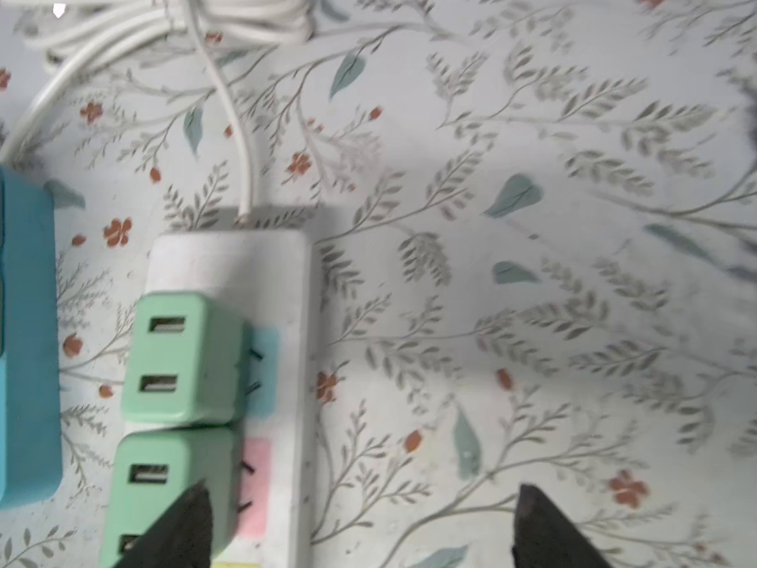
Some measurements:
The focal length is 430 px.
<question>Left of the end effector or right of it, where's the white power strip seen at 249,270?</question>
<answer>Pretty sure it's left.</answer>
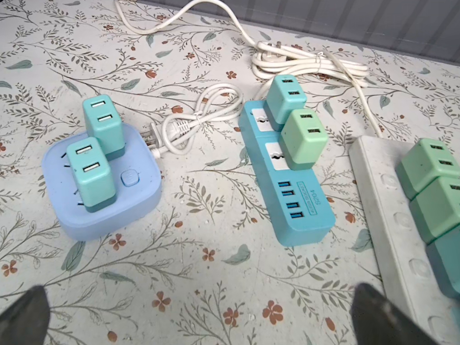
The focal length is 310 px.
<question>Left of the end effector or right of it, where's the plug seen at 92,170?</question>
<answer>Pretty sure it's left.</answer>
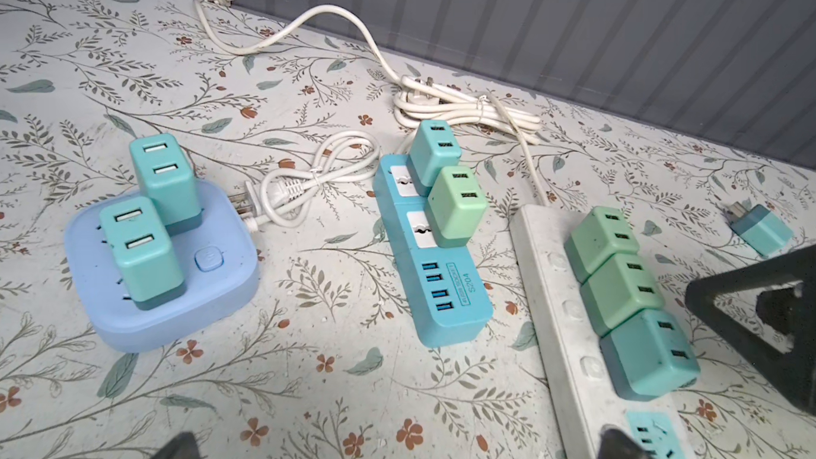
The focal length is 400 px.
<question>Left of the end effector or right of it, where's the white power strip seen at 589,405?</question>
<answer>Pretty sure it's right.</answer>
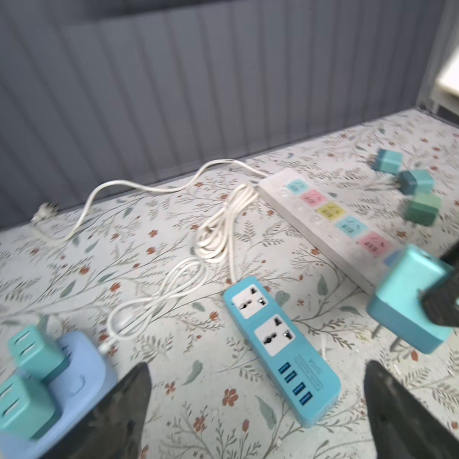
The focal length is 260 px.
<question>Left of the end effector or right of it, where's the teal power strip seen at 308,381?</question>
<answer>Pretty sure it's right.</answer>
